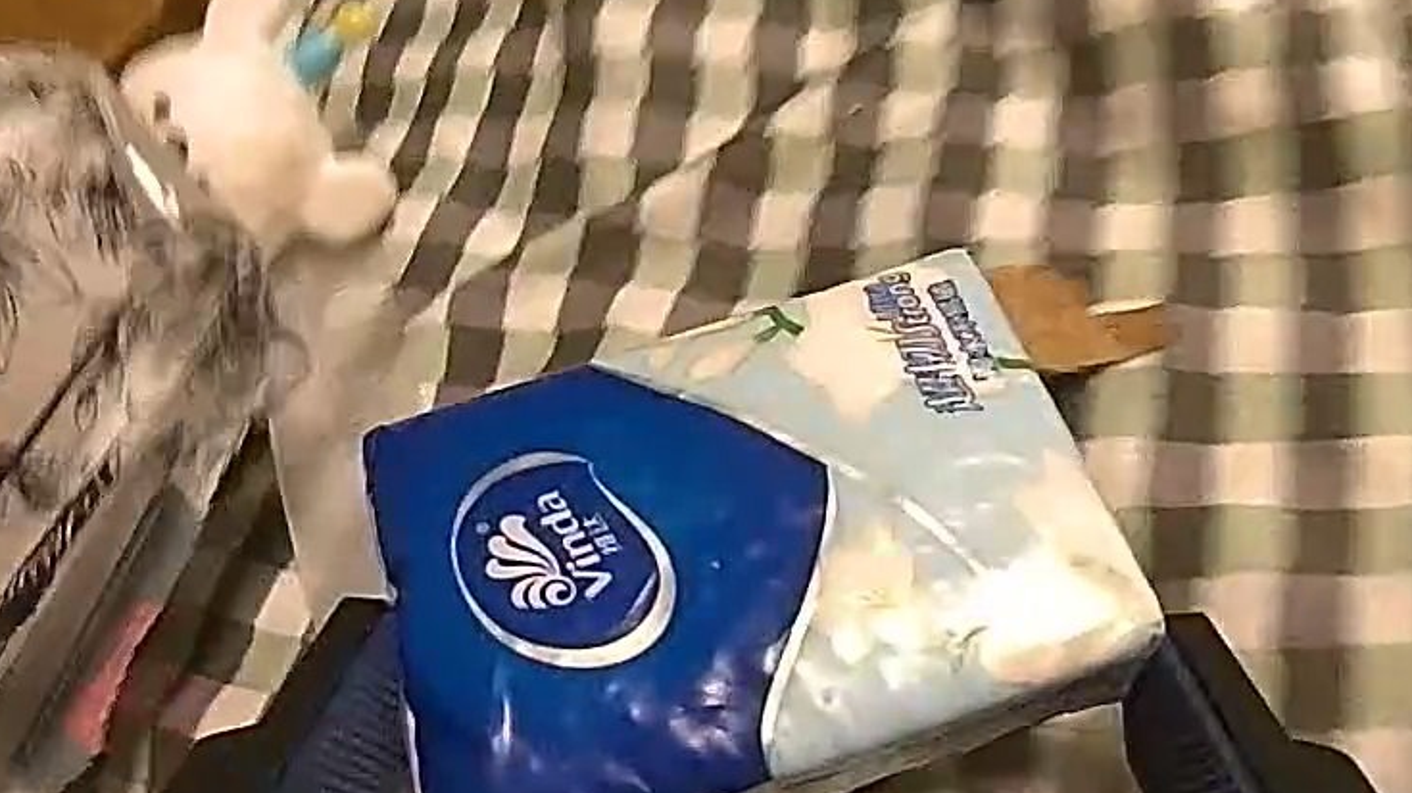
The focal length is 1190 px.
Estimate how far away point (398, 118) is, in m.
0.229
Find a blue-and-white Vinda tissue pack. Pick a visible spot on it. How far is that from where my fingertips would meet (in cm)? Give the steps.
Where the fingertips would meet: pixel (786, 634), depth ≈ 12.9 cm
Blue-and-white Vinda tissue pack: pixel (773, 559), depth ≈ 10.6 cm
Ahead = object depth − fingertip depth = 10.6 − 12.9 = -2.3 cm
Right of the fingertips ≈ -0.1 cm
Down from the fingertips ≈ -1.4 cm
Distance = √(ahead² + right² + down²) = √((-2.3)² + (-0.1)² + (-1.4)²) = 2.7 cm
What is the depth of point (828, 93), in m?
0.199
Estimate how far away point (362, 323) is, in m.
0.195
